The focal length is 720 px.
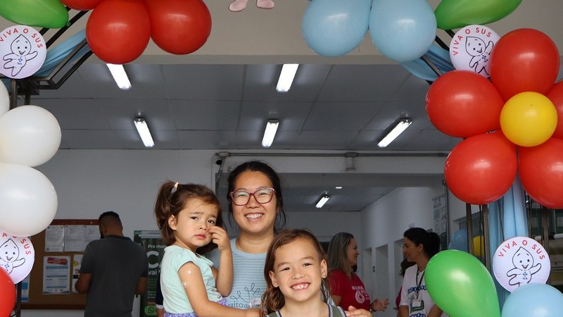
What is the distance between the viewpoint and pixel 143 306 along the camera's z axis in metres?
8.70

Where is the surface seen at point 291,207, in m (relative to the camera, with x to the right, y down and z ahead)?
(0.20, 1.06, 15.70)

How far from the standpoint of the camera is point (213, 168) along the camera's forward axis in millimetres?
9149

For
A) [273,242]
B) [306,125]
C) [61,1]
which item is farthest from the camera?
[306,125]

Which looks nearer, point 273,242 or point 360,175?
point 273,242

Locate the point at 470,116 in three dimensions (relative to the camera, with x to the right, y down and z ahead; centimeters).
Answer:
(63, -14, 247)

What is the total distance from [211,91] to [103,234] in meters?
1.92

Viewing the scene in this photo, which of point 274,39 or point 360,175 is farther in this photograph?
point 360,175

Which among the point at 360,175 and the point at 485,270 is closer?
the point at 485,270

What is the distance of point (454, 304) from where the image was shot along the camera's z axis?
2.41m

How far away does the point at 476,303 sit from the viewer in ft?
7.87

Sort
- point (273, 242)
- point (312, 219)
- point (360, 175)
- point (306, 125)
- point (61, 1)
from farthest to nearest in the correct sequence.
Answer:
point (312, 219)
point (360, 175)
point (306, 125)
point (61, 1)
point (273, 242)

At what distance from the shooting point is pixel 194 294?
7.66 ft

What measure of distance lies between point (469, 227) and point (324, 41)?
0.97m

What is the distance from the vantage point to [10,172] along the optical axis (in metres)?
2.37

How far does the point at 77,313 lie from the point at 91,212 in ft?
4.15

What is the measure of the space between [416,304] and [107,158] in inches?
205

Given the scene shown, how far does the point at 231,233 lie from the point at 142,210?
118cm

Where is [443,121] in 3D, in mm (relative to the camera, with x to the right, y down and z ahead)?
(553, -127, 2524)

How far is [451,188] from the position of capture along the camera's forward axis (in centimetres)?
255

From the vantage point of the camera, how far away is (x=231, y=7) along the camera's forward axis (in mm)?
2725

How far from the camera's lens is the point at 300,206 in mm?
15587

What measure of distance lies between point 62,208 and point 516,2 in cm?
745
